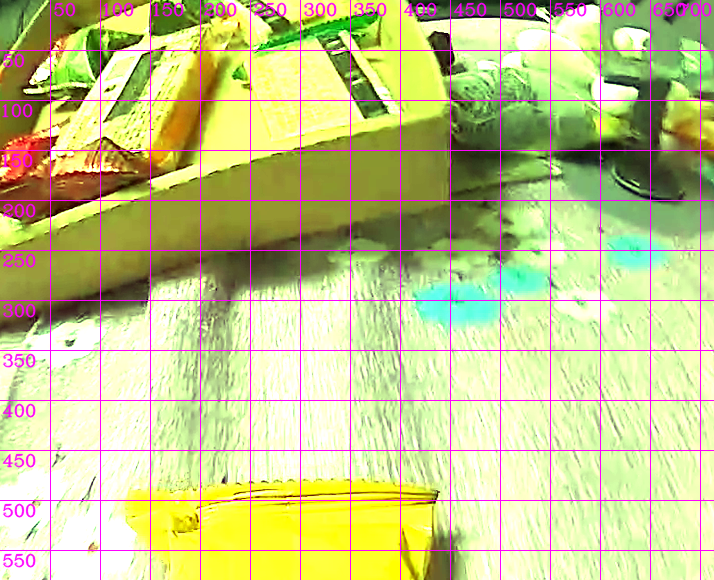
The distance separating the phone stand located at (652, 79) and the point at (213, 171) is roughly 18.3 centimetres.
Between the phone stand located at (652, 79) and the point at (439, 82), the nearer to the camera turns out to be the point at (439, 82).
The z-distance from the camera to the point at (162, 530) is 10.7 centimetres.
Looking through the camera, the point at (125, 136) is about 22.8 centimetres away.
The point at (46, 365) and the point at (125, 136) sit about 9.8 centimetres from each other.
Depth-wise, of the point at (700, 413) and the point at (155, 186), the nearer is the point at (700, 413).
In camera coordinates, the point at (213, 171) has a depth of 17.7 centimetres.
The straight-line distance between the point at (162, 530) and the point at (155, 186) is 10.7 centimetres.
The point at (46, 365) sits 18.6 centimetres from the camera.
